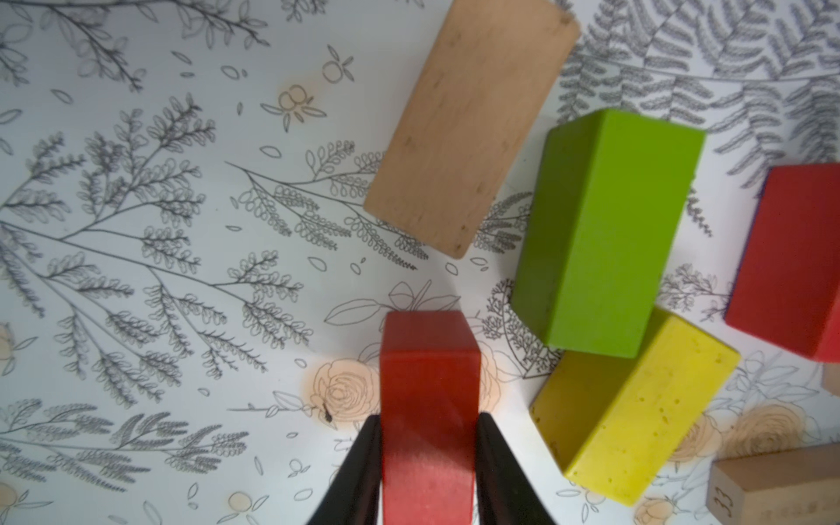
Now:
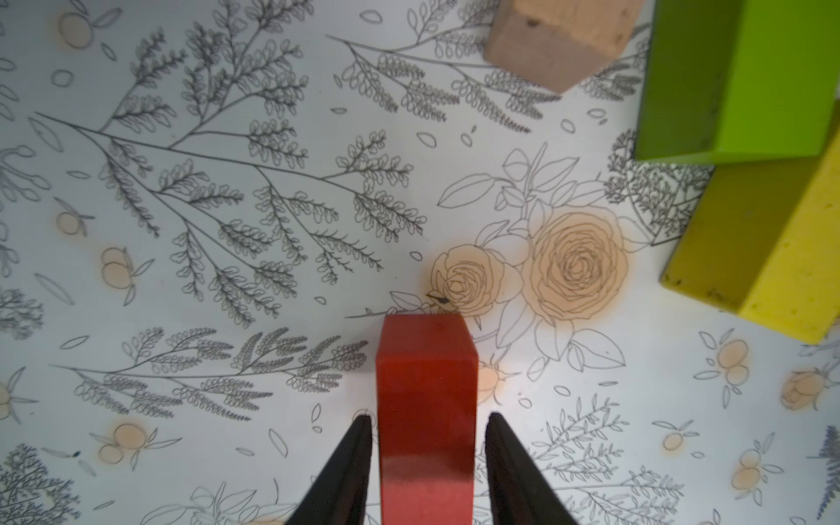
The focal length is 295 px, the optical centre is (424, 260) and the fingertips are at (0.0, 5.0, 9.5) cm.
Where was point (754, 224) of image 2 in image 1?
[591, 396]
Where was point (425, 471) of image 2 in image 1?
out of view
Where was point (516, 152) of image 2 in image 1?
[402, 284]
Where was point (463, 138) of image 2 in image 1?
[352, 267]
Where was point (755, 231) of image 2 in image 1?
[590, 402]
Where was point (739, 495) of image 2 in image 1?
out of view
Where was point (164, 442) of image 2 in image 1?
[34, 503]
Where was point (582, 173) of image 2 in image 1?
[462, 310]
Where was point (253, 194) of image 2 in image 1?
[143, 291]
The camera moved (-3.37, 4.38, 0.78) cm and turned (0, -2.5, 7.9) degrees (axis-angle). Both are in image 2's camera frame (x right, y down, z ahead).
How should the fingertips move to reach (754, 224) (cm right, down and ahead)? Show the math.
Match in image 1: (591, 396)
Lens distortion: small, but non-square pixels can throw off triangulation
Depth ≈ 8.8 cm
Right of the camera = (x - centre x) × depth / focal length = (754 - 424) × 8.8 / 295 = 9.8 cm
Down from the camera = (y - centre y) × depth / focal length = (224 - 260) × 8.8 / 295 = -1.1 cm
Offset = (right, down, depth) - fingertips = (9.8, -1.1, 8.8) - (0.0, 5.0, 9.5) = (9.8, -6.1, -0.7) cm
Would closing now pinch that exact spot? no
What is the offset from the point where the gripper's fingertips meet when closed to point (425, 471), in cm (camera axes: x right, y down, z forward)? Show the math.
Match in image 1: out of view, so can't triangulate
Depth ≈ 8.8 cm
Right of the camera ≈ 0.0 cm
Down from the camera ≈ 5.9 cm
Offset = (right, down, depth) - fingertips = (0.0, 5.9, 8.8) - (0.0, 5.0, 9.5) = (0.0, 0.9, -0.7) cm
Would closing now pinch that exact spot? yes
